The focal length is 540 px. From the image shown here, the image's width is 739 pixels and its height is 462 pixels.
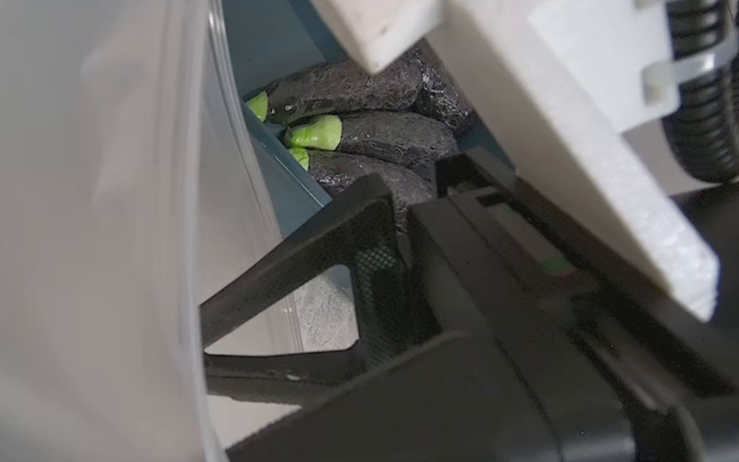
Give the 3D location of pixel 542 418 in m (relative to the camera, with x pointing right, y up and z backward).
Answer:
(0.021, -0.023, -0.077)

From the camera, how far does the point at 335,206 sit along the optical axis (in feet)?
0.483

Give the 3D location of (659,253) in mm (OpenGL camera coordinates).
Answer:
(40, -3, -92)

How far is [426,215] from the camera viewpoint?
4.71 inches

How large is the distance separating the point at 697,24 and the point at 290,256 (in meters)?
0.088

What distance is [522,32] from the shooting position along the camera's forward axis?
79mm

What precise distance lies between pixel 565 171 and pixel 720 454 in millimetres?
40

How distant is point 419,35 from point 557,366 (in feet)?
0.156

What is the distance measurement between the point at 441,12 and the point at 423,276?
0.054 m

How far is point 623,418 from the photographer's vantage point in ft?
0.252

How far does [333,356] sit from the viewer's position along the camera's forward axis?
0.128m

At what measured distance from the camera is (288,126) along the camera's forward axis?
1.108 feet

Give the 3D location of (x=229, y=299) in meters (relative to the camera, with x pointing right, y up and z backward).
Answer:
(-0.038, -0.017, -0.138)

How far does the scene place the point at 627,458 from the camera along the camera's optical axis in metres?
0.075

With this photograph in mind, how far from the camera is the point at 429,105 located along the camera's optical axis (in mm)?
416

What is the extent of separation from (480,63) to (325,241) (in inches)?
2.55

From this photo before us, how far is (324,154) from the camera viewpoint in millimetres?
343

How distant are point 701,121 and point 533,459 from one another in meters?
0.067
